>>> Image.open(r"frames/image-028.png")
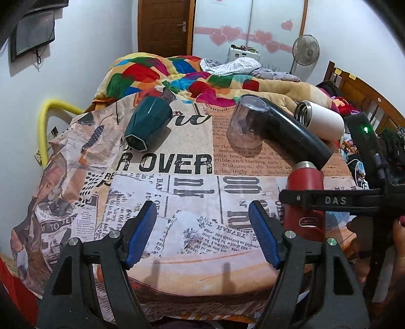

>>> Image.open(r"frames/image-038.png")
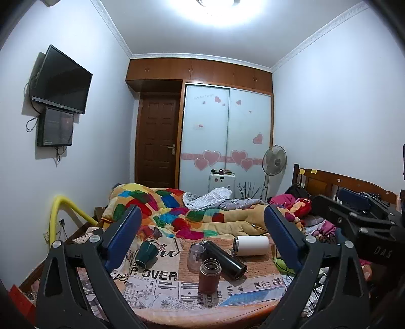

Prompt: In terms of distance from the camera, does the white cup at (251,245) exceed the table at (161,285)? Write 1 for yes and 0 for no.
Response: 1

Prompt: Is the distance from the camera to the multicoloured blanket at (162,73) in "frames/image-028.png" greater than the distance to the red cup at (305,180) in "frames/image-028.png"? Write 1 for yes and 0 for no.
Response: 1

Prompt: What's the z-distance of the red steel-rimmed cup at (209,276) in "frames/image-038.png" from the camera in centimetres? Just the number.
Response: 33.4

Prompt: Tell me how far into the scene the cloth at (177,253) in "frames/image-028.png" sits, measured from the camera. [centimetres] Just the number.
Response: 16.4

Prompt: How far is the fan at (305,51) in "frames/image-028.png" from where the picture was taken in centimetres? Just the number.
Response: 111.5

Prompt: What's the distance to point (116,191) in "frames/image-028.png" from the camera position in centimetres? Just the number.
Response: 21.3

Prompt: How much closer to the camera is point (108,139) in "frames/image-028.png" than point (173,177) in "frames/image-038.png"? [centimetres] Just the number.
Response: 259.0

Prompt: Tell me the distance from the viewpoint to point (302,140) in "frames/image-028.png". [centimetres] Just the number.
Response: 23.6

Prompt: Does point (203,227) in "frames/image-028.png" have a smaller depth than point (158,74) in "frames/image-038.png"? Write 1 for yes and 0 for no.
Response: 1

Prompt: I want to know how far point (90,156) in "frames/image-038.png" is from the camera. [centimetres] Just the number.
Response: 148.9

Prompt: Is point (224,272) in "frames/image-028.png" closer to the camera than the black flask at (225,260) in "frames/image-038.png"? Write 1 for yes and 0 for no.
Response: 1

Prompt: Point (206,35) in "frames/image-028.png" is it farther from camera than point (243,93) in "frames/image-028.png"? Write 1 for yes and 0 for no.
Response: 1

